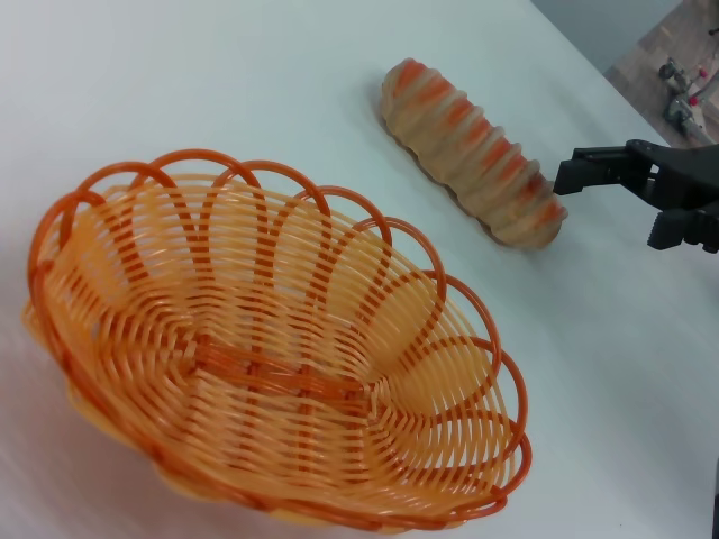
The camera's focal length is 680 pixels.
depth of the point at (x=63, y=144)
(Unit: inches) Looking through the camera, the point at (x=63, y=144) is about 10.3 inches away.
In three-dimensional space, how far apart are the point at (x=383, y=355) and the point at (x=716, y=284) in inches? A string stretched from the point at (x=383, y=355) to the point at (x=716, y=284) would measure 16.5 inches.
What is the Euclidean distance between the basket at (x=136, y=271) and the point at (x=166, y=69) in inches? In the real scene, the basket at (x=136, y=271) and the point at (x=166, y=69) are separated by 5.5 inches, point to point.
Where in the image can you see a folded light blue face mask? There isn't a folded light blue face mask in this view.
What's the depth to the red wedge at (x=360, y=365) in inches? The camera can't see the red wedge from here.
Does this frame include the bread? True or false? true
